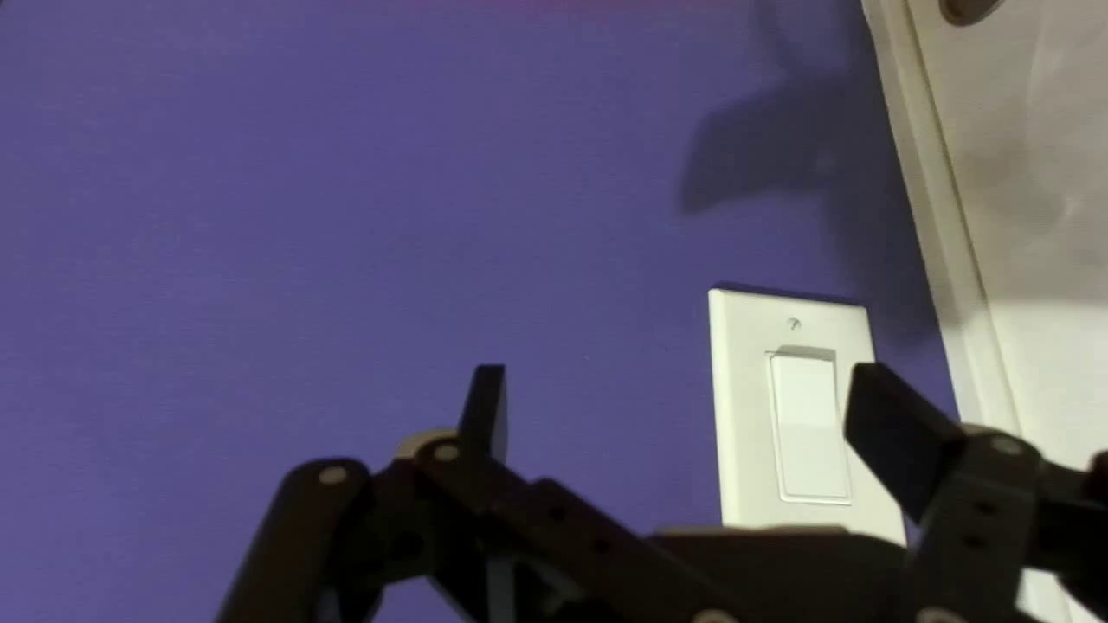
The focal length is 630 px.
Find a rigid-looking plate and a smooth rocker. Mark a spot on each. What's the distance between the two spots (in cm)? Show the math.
Rigid-looking plate: at (744, 433), depth ≈ 26.7 cm
Smooth rocker: at (808, 424), depth ≈ 27.5 cm
Offset in the image plane ≈ 3.0 cm
Depth offset = 27.5 - 26.7 = 0.8 cm
Total distance = sqrt(offset in the image plane^2 + depth offset^2) = sqrt(3.0^2 + 0.8^2) = 3.1 cm
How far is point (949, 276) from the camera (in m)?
0.308
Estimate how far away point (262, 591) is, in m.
0.083
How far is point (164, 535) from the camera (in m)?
0.222
